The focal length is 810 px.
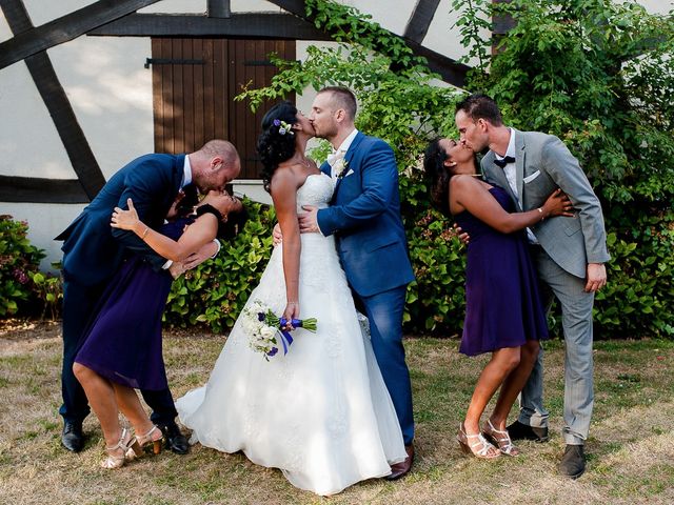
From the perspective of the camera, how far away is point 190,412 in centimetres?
484

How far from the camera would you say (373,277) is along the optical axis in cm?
424

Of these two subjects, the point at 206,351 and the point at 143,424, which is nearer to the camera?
the point at 143,424

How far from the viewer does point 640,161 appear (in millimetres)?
6867

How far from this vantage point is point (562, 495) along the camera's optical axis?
3939 millimetres

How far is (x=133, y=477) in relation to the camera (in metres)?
4.18

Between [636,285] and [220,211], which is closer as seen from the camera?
[220,211]

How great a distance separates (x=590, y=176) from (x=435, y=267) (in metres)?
1.54

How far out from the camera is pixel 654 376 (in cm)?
612

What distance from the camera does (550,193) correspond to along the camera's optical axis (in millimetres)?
4273

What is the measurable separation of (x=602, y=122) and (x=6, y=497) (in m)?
5.25

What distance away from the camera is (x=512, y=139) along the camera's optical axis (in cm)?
430

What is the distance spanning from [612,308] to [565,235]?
10.8 feet

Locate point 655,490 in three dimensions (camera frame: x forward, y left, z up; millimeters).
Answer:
(3992, -1573, -1178)

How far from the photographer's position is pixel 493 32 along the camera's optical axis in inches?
303

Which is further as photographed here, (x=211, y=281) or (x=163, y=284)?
(x=211, y=281)

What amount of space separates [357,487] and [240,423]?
28.0 inches

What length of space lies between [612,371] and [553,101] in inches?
86.8

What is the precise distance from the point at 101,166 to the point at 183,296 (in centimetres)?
178

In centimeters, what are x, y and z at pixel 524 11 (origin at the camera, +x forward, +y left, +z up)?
(666, -155, 199)

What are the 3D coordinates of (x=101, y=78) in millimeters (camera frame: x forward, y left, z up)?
(7871, 2291, 1697)
